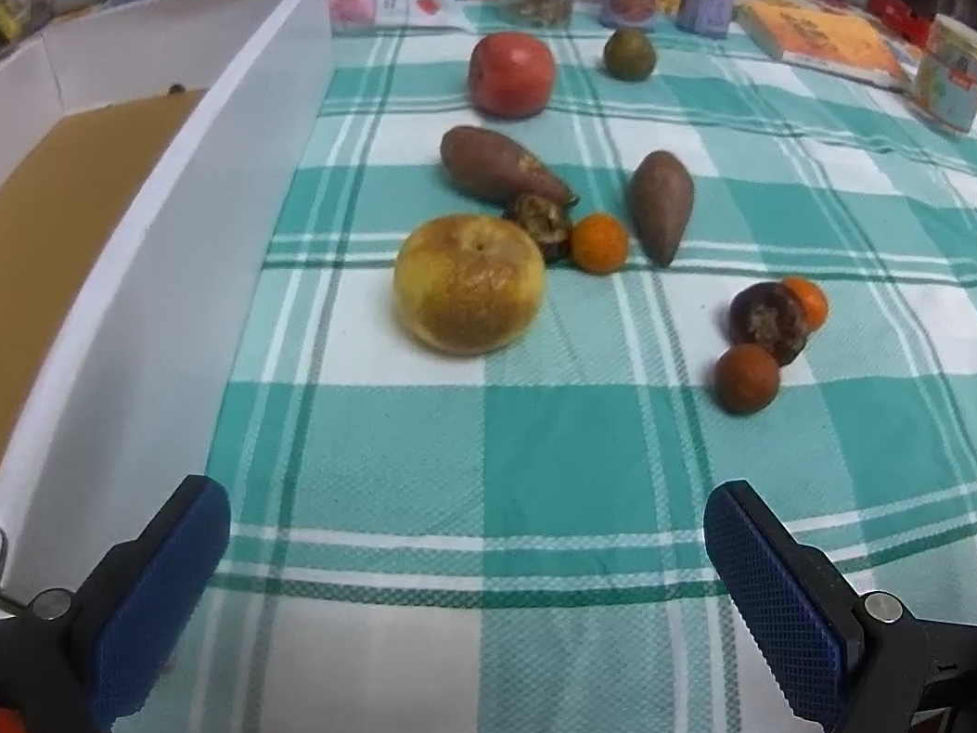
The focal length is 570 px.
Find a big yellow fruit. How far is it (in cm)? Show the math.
Pixel: (469, 276)
Edge pixels: (393, 285), (544, 285)
Size in pixels = 544 − 393 = 151 px
Real size ≈ 6.5 cm
Distance = focal length × real size ÷ size in pixels = 570 × 6.5 ÷ 151 = 24.5 cm
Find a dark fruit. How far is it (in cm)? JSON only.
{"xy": [767, 314], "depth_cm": 25.2}
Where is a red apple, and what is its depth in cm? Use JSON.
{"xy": [509, 79], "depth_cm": 38.2}
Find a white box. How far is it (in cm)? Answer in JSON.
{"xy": [118, 415], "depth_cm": 15.9}
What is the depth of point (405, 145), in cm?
39.1
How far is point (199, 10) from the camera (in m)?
0.416
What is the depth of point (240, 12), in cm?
42.1
